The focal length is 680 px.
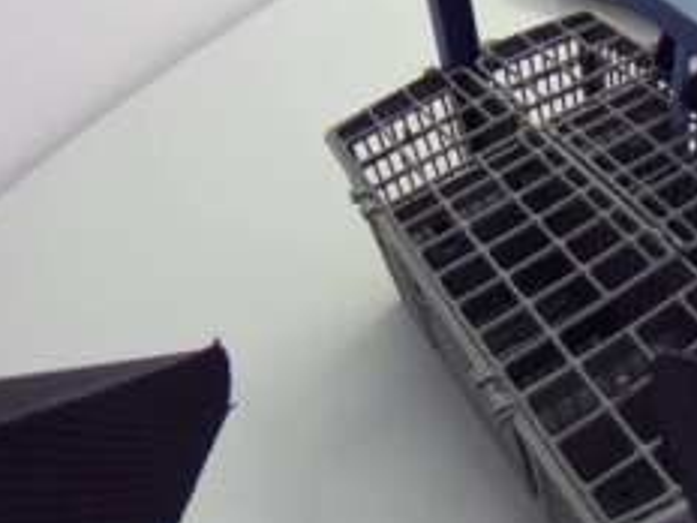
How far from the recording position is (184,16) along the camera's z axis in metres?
0.676

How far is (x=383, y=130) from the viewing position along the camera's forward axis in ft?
0.965

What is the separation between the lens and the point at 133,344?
16.77 inches

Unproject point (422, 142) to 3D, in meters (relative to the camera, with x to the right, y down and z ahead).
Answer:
(0.032, -0.052, 0.296)

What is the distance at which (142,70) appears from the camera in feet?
2.221

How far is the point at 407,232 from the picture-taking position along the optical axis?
253 millimetres

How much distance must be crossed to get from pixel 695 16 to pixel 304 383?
284mm

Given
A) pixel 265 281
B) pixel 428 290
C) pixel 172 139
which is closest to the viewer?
pixel 428 290

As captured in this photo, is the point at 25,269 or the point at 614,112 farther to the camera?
the point at 25,269

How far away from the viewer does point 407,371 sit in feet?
1.149

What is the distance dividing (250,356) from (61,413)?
1.070ft

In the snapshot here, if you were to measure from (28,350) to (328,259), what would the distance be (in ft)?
0.769

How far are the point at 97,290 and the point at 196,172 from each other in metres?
0.125

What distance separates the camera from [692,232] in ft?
0.679

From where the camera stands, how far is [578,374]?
0.187m

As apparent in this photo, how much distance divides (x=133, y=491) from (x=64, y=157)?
0.612 meters

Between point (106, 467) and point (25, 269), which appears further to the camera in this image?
point (25, 269)

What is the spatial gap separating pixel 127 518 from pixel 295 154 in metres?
0.442

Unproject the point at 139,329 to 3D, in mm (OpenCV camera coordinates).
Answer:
(-138, 46, 433)

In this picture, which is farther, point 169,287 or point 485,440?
point 169,287

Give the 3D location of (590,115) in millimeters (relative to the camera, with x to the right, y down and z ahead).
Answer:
(96, -58, 255)

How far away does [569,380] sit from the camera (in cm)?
18.8

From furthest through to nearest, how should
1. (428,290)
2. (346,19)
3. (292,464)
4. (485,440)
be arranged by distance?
(346,19) > (292,464) > (485,440) > (428,290)
